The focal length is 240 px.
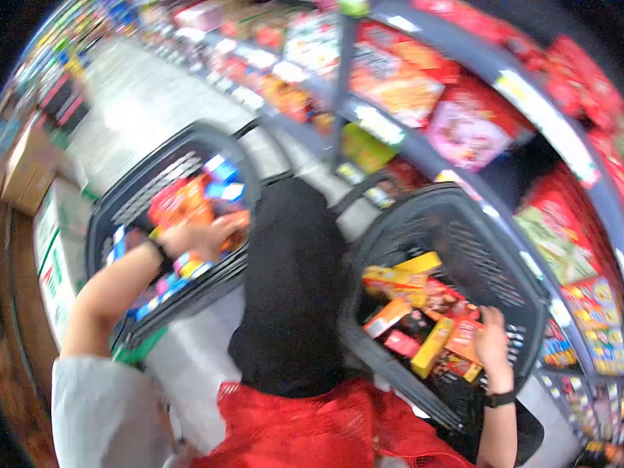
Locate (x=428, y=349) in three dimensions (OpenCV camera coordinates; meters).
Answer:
(0.262, 0.261, 0.455)

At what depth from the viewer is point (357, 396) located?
0.972ft

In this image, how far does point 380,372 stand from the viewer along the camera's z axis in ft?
1.065

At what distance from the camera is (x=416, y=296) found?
0.540 m

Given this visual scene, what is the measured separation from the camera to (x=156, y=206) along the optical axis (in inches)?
21.10

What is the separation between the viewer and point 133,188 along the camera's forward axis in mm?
483

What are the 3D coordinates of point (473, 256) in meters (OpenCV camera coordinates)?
(0.383, 0.047, 0.478)

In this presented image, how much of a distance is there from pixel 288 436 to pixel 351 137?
2.368 ft

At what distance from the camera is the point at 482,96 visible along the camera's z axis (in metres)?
0.302

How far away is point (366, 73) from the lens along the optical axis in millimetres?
432

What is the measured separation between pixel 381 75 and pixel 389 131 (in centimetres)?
13.3

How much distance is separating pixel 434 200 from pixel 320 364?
35.4 centimetres

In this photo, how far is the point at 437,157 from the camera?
1.432 feet

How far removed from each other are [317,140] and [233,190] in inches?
18.68

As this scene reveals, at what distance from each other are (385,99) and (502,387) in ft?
2.000

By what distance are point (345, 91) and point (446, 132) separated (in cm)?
26.1

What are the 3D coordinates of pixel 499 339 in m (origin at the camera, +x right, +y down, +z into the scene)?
(0.335, 0.186, 0.302)

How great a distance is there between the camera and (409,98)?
41.8 centimetres
